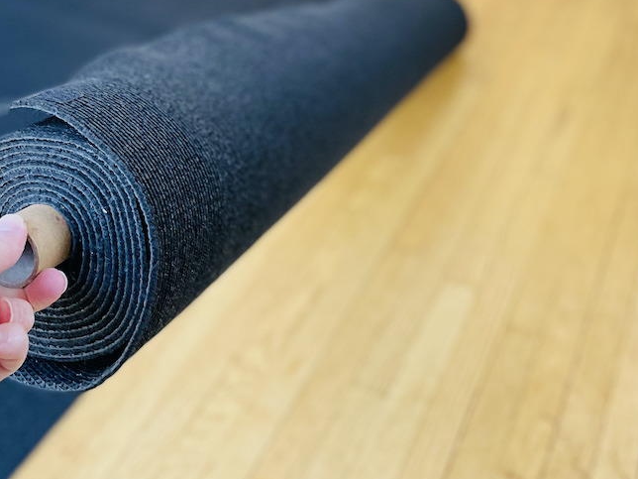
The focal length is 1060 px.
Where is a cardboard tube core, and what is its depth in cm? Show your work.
Position in the image: (39, 245)
Edges: (15, 287), (57, 211)
Size in the image = sqrt((57 - 15)^2 + (287 - 211)^2) = 87 px
Real size: about 6.4 cm
Depth = focal length * real size / size in the image = 1060 * 6.4 / 87 = 78.0 cm
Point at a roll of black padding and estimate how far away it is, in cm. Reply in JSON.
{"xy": [194, 154], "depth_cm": 85.7}
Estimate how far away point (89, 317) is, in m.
0.83
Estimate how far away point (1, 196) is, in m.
0.84
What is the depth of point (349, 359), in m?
1.22
